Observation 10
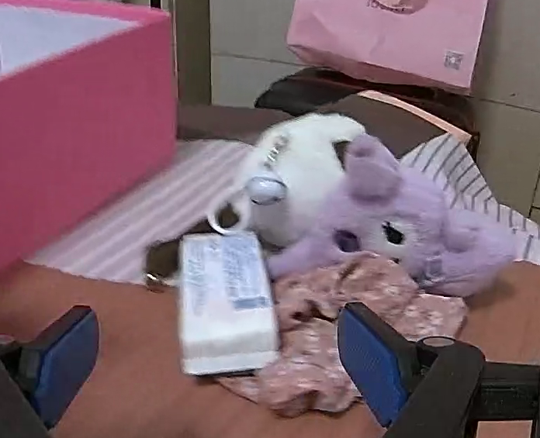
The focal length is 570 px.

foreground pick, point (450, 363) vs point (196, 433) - point (450, 363)
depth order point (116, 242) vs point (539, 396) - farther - point (116, 242)
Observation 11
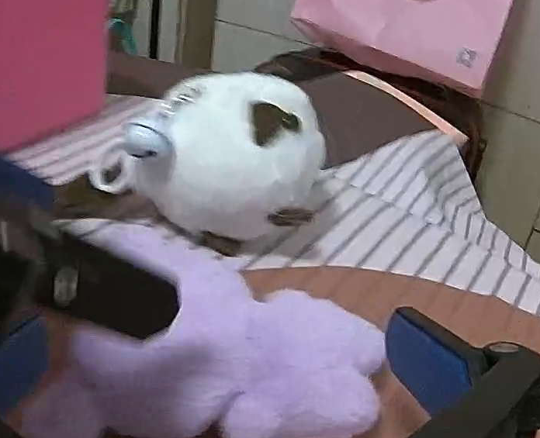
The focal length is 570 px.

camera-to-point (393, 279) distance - 259mm
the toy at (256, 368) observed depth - 167mm
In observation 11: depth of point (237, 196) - 231mm
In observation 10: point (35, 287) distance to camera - 288mm
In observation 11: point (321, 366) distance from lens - 171mm
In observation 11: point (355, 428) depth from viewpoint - 164mm
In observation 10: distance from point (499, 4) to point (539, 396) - 956mm
